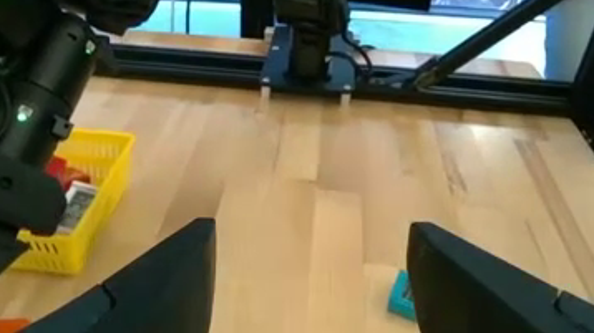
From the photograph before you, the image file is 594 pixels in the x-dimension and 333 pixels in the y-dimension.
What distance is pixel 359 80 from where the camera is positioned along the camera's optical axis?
733mm

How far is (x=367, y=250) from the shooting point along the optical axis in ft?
1.628

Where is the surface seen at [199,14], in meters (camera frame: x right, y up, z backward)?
(-0.472, 0.738, -2.549)

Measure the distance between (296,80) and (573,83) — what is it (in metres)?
0.363

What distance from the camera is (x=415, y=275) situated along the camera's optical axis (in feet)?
0.340

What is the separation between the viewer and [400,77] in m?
0.736

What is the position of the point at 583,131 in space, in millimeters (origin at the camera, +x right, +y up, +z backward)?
(364, 45, -707)

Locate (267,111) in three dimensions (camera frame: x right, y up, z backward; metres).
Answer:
(-0.039, 0.071, -0.689)

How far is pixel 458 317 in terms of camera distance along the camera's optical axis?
0.086m

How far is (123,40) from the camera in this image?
2.663 feet

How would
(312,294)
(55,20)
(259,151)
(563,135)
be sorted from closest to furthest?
(55,20), (312,294), (259,151), (563,135)

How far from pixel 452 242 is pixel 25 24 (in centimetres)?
27.4

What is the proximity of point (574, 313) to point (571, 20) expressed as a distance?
927 millimetres

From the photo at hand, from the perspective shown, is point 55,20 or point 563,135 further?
point 563,135

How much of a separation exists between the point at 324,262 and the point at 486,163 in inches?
10.16

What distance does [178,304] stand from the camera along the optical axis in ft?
0.250

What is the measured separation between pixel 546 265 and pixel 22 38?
461 mm

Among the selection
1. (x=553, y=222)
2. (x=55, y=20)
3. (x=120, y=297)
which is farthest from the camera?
(x=553, y=222)

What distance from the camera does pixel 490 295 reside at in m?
0.077

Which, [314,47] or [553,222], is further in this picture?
[314,47]

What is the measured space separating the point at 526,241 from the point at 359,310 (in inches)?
7.60

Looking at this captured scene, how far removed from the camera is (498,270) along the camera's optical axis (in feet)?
0.275

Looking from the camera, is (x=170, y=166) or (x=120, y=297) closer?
(x=120, y=297)
